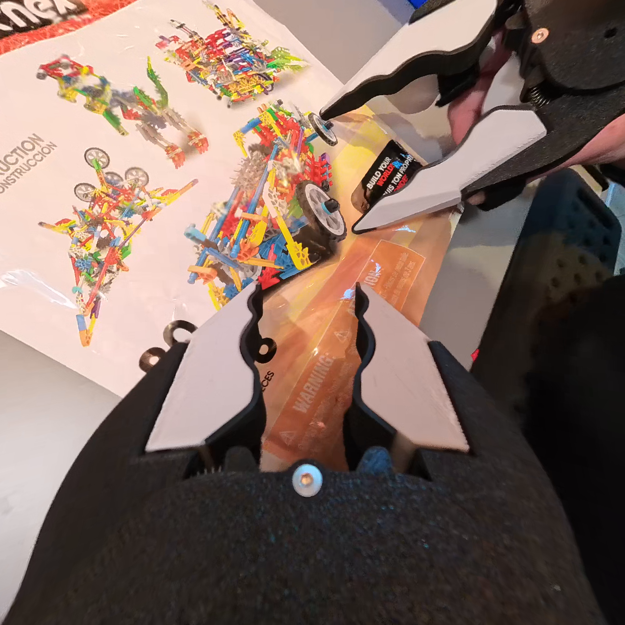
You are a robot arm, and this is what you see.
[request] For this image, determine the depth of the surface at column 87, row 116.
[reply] 139 mm
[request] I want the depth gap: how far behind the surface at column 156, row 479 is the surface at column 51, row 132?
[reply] 77 mm
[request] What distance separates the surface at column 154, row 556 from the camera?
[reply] 42 mm
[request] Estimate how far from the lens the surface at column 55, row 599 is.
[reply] 41 mm
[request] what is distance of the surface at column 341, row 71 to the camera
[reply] 201 mm
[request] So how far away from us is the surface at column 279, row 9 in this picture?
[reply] 190 mm
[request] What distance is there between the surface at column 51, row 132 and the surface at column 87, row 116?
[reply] 19 mm
